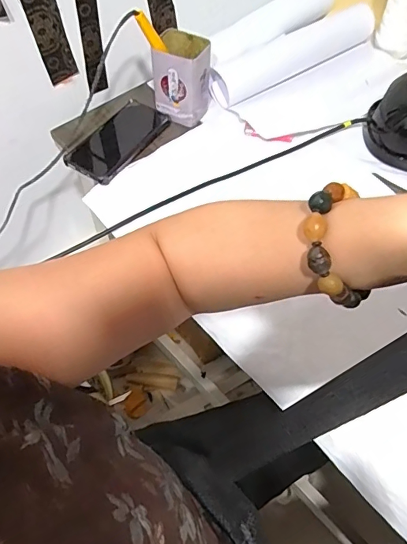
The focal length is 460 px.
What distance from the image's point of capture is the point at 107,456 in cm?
27.8

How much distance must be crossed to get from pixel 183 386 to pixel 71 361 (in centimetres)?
98.5

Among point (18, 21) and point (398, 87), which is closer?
point (18, 21)

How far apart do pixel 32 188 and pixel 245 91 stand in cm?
39.5

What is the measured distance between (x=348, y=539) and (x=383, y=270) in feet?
3.111

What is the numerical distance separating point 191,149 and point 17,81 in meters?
0.262

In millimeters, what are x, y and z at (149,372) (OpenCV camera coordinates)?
(-146, 274, 1239)

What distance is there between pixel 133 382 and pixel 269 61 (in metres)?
0.843

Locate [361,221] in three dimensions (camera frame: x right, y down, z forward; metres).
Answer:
(0.084, -0.027, 0.243)

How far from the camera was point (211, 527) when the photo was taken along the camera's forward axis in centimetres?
41.2

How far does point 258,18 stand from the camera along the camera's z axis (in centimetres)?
77.1

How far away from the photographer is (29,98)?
666 millimetres

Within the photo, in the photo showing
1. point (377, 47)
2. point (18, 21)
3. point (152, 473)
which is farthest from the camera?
point (377, 47)

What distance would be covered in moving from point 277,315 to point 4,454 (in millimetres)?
377

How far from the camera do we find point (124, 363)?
1268 mm

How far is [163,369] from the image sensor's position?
1238 mm

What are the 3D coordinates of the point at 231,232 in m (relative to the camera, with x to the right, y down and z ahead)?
(0.019, -0.027, 0.306)

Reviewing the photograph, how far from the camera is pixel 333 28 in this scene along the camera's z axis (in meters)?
0.797

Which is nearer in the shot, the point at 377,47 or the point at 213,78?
the point at 213,78

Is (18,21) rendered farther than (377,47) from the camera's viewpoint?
No

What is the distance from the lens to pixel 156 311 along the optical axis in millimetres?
325

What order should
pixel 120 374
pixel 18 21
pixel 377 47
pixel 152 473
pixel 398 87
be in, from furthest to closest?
1. pixel 120 374
2. pixel 377 47
3. pixel 398 87
4. pixel 18 21
5. pixel 152 473

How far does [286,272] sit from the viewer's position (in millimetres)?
281
